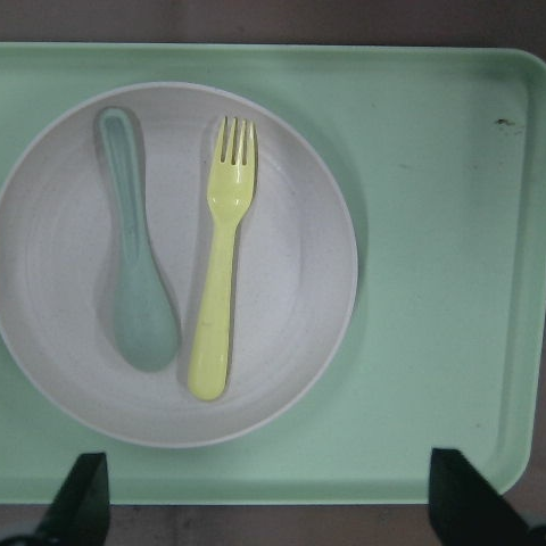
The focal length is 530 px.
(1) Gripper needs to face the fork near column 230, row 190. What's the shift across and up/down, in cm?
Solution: 1.0 centimeters to the left; 8.7 centimeters up
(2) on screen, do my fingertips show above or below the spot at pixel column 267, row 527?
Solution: above
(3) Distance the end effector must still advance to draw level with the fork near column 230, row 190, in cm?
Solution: about 11.4 centimeters
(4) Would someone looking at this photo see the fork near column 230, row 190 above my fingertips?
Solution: yes
